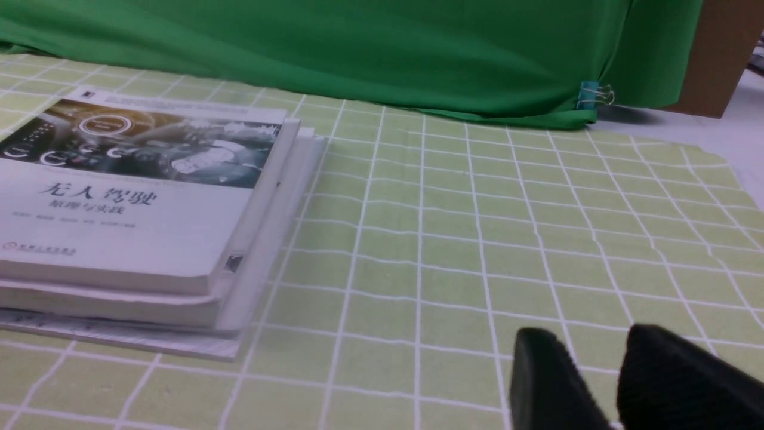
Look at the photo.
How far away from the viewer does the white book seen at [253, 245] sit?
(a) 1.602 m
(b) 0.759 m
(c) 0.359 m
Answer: c
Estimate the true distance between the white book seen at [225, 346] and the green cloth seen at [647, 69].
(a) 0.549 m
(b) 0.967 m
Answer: a
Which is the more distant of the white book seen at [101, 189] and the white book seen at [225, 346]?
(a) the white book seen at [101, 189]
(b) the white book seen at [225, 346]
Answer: a
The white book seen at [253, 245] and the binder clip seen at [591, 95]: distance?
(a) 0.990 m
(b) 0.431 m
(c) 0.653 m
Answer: b
